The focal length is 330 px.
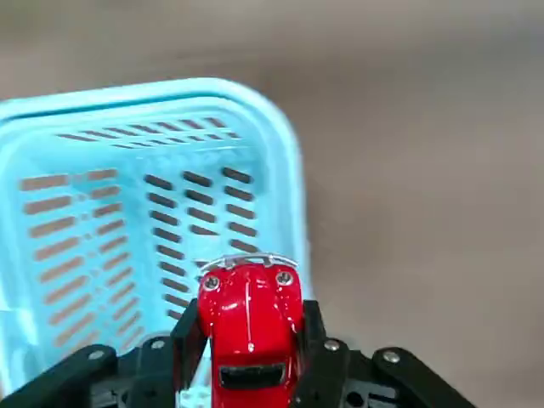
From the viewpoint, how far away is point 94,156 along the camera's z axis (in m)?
0.32

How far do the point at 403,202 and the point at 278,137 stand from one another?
235 mm

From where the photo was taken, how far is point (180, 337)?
11.4cm

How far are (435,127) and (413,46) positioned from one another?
90mm

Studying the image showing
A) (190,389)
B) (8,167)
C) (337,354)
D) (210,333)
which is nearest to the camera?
(337,354)

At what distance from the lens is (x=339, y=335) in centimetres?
41.5

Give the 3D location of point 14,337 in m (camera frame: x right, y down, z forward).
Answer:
(-0.197, 0.098, 0.249)

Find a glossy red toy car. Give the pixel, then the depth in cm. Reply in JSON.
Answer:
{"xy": [251, 319], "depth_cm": 13.0}

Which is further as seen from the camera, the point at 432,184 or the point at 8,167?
the point at 432,184

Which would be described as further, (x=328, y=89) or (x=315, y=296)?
(x=315, y=296)

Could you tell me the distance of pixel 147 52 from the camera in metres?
0.36

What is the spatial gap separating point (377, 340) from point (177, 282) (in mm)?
263

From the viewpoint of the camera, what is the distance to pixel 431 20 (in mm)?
346

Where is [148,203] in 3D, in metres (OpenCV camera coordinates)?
(-0.151, -0.006, 0.396)

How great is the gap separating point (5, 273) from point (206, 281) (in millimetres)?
196

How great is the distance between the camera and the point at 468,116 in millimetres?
361

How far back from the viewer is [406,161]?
1.223 ft

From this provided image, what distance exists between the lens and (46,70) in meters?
0.37
